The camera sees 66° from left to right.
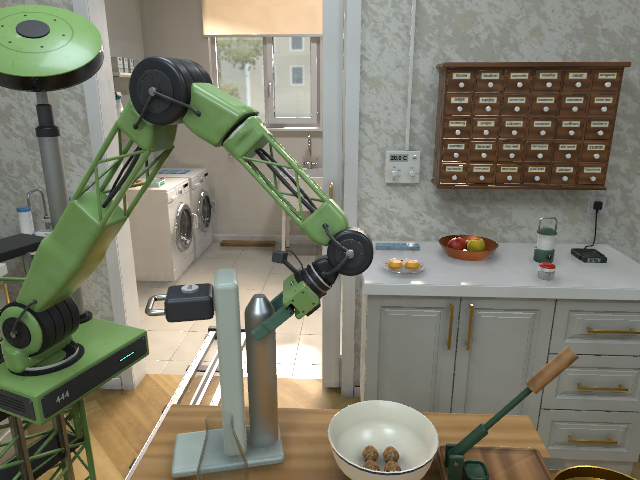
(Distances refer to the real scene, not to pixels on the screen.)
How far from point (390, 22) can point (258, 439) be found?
6.266ft

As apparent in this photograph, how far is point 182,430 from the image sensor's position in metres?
1.123

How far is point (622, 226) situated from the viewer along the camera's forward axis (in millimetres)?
2460

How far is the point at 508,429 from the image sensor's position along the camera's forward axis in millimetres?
1126

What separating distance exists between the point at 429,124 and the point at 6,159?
6.990ft

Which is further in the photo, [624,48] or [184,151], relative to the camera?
[184,151]

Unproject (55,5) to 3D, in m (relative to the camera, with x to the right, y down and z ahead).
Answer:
(-1.228, -1.089, 2.309)

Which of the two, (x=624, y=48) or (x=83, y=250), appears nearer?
(x=83, y=250)

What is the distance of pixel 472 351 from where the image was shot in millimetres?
2070

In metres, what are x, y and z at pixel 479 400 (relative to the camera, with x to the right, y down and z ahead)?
(0.682, 0.686, 2.126)

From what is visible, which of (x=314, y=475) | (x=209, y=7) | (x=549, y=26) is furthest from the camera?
(x=209, y=7)

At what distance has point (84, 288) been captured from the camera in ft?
8.919

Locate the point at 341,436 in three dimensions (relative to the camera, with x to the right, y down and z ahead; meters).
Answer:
(0.045, 0.410, 1.037)

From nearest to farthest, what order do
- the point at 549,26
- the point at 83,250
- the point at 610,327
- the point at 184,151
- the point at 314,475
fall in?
1. the point at 314,475
2. the point at 83,250
3. the point at 610,327
4. the point at 549,26
5. the point at 184,151

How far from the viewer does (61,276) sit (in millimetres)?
1102

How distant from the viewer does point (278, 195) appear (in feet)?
3.228

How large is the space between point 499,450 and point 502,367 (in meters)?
1.121

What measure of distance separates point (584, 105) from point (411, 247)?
0.964 metres

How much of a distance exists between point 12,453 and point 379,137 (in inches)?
90.69

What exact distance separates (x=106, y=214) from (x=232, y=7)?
452.5 centimetres

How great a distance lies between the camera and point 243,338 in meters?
3.387

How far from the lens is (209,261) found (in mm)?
5039

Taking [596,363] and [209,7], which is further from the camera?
[209,7]
